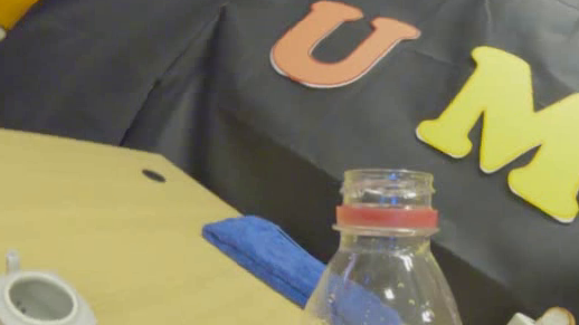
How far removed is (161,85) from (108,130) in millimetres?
229

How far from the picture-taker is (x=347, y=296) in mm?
94

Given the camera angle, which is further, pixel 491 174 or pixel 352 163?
pixel 352 163

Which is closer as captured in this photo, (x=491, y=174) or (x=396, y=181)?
(x=396, y=181)

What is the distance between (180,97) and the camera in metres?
1.052

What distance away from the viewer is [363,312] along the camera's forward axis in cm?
9.0

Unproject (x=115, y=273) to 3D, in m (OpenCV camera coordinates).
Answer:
(-0.194, 0.116, 0.340)

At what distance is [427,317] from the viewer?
3.44 inches

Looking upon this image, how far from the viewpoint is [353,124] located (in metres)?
0.711

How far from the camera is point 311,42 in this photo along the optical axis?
0.878 meters

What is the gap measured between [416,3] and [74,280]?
0.924 meters

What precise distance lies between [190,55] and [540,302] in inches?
46.81

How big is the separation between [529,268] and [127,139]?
1.197 meters

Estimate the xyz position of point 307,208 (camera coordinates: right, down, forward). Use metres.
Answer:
(0.036, 0.102, 0.701)

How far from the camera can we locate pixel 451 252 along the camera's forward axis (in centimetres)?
54.2

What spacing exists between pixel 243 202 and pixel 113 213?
0.351 metres

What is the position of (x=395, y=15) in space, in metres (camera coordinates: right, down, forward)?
(0.227, -0.436, 0.812)

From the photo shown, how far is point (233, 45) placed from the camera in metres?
0.997

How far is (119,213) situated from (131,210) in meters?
0.034

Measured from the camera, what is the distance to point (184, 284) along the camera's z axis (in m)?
0.385

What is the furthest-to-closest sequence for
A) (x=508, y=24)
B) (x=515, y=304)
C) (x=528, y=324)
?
(x=508, y=24), (x=515, y=304), (x=528, y=324)

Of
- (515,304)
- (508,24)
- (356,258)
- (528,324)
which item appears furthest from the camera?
(508,24)

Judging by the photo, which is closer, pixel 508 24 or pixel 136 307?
pixel 136 307
